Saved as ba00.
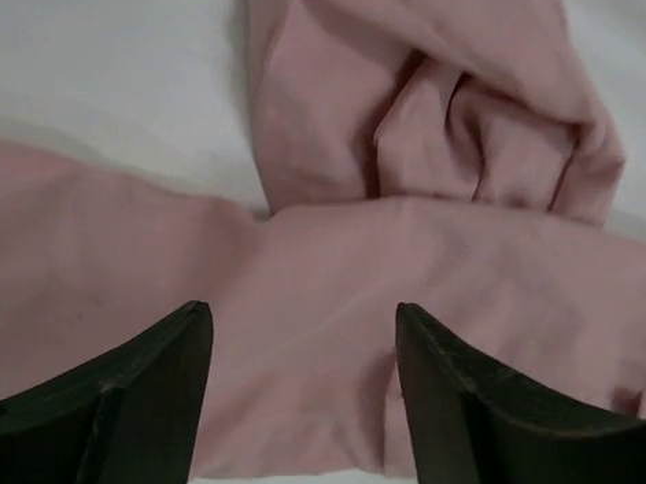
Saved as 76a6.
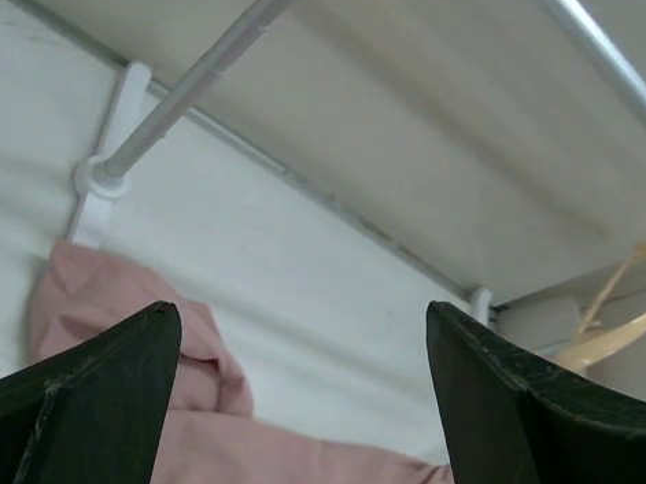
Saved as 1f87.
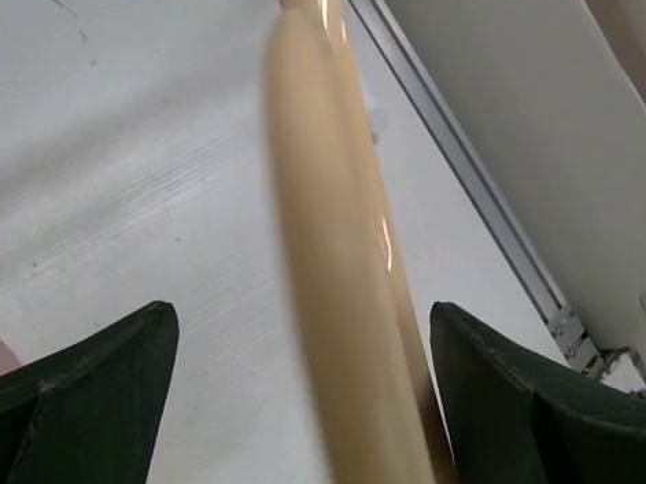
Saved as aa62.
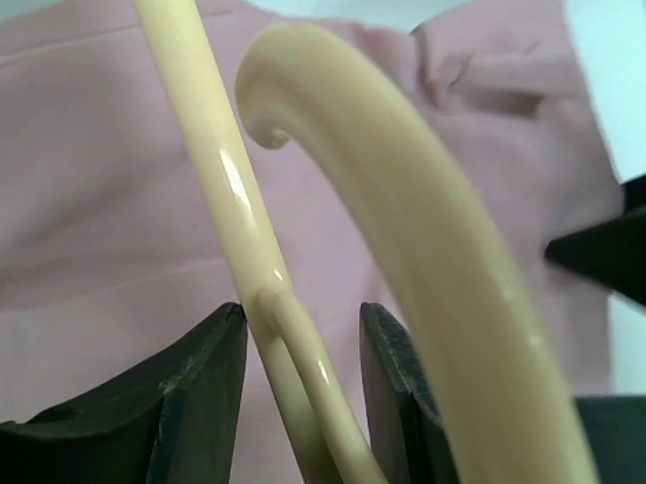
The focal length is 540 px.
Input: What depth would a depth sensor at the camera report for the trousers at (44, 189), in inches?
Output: Roughly 8.0 inches from the viewpoint.
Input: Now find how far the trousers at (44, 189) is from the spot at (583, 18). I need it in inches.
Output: It's about 15.1 inches.
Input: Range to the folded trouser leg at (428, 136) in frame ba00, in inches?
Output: Roughly 11.3 inches.
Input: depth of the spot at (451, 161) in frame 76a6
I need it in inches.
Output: Roughly 31.5 inches.
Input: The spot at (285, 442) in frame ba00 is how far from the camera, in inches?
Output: Roughly 12.8 inches.
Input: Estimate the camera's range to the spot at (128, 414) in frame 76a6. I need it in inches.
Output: That's 4.4 inches.
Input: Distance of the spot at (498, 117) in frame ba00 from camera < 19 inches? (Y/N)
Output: Y.
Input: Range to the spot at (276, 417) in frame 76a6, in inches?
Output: The depth is 26.5 inches.
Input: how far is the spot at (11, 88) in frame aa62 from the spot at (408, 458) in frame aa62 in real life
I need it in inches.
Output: 8.0 inches or so.
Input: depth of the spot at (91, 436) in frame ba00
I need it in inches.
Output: It's roughly 2.8 inches from the lens.
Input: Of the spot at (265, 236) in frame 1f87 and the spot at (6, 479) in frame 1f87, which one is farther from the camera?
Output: I'd go with the spot at (265, 236) in frame 1f87.
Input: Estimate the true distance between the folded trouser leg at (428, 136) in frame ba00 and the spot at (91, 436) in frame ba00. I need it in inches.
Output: The distance is about 9.7 inches.
